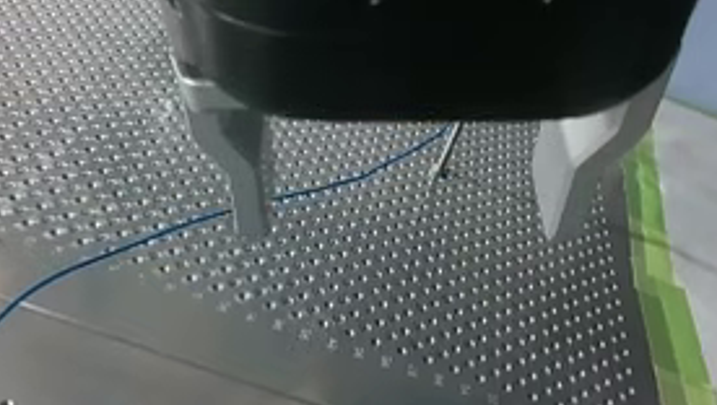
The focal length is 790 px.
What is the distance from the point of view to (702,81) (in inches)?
48.65

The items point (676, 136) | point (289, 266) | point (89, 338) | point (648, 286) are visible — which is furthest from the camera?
point (676, 136)

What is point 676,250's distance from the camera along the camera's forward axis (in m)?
0.79

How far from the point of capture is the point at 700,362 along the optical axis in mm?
663

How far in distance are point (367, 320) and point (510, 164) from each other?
310 mm

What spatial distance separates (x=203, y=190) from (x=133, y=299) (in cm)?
13.5

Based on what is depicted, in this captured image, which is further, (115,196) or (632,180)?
(632,180)

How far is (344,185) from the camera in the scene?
0.70 metres

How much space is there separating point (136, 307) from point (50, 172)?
148 mm

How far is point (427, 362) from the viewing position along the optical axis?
1.866 feet

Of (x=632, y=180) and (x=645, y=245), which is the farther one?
(x=632, y=180)

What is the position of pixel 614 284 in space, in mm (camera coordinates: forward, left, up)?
(711, -228, -73)

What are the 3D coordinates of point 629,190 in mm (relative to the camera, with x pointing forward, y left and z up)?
(853, -291, 13)

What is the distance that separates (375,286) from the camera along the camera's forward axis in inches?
24.07

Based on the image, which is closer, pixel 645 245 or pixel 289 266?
pixel 289 266

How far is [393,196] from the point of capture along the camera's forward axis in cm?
71.3

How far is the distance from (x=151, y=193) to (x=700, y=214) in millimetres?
592

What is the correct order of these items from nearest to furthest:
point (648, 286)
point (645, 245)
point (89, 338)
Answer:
point (89, 338)
point (648, 286)
point (645, 245)

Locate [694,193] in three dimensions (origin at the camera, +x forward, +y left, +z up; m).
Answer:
(0.901, -0.380, 0.010)

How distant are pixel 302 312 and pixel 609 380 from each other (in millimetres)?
243

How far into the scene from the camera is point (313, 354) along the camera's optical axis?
0.54m

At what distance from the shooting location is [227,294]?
21.95 inches
